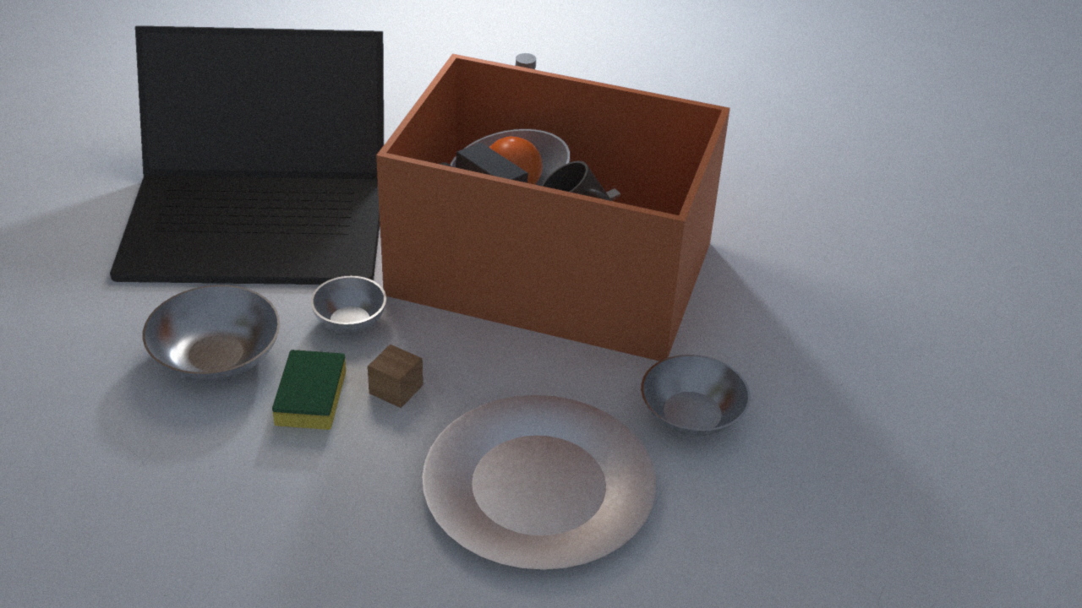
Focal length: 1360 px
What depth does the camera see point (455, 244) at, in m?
1.68 m
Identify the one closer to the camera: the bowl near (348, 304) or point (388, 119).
The bowl near (348, 304)
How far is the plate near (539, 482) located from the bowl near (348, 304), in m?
0.39 m
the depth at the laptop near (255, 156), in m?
1.93 m
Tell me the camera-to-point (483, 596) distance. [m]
1.41 m
